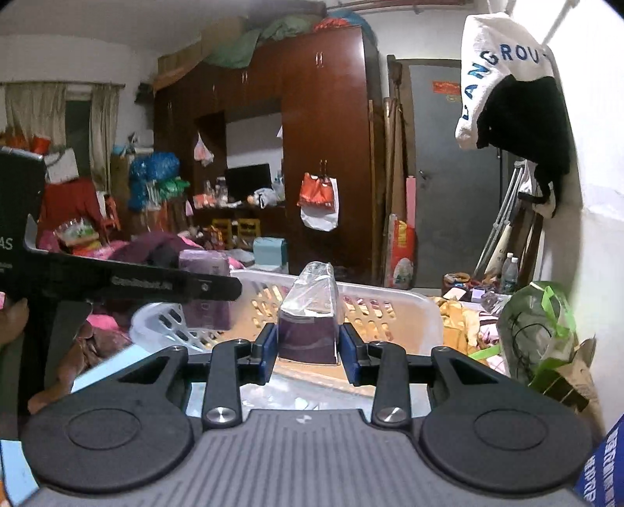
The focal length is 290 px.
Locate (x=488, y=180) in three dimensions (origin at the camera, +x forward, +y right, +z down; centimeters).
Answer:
(205.3, 150.8, -67.6)

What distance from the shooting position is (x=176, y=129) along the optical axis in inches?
113.11

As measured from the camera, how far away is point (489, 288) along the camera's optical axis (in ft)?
4.231

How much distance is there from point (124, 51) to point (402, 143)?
382.0 centimetres

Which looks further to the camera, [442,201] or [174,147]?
[174,147]

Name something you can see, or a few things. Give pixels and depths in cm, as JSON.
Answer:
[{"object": "white basket", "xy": [390, 308], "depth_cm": 30.8}, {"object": "wrapped pack", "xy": [308, 324], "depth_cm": 12.5}]

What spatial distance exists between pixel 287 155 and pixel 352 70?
939mm

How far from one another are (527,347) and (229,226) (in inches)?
104.30

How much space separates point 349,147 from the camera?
2.168m

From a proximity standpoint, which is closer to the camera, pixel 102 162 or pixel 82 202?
pixel 82 202

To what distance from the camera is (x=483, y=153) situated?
2.004m

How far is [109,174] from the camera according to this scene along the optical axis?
2.933 m

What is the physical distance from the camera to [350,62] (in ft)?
6.378

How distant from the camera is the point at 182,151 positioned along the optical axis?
2916 mm

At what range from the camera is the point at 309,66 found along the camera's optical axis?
2083 mm

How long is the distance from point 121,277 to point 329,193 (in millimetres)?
2231

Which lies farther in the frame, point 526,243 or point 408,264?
point 408,264

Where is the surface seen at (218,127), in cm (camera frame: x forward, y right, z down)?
(307.3, -107.5, -158.3)
